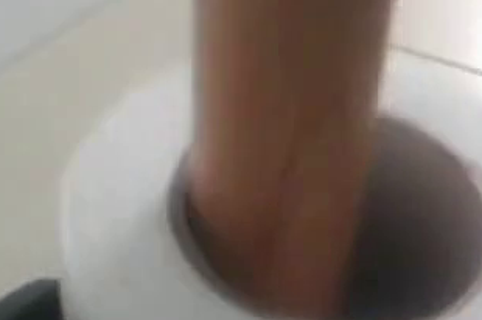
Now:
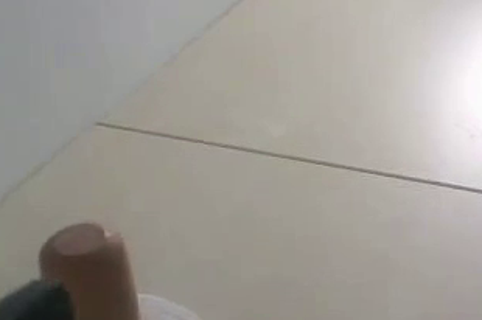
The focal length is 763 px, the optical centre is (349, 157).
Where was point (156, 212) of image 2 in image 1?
hidden
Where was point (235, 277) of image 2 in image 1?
hidden
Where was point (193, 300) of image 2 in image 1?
hidden
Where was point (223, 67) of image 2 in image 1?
out of view
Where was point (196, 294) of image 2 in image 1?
hidden
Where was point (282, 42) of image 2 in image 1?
out of view
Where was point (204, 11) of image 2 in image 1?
out of view
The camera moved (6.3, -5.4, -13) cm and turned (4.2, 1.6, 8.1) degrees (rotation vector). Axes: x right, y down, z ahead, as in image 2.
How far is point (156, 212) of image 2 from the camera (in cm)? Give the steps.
In image 1: hidden, so can't triangulate
Estimated depth: about 75.0 cm
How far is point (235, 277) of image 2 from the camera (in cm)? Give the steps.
In image 1: hidden, so can't triangulate
Estimated depth: about 66.9 cm
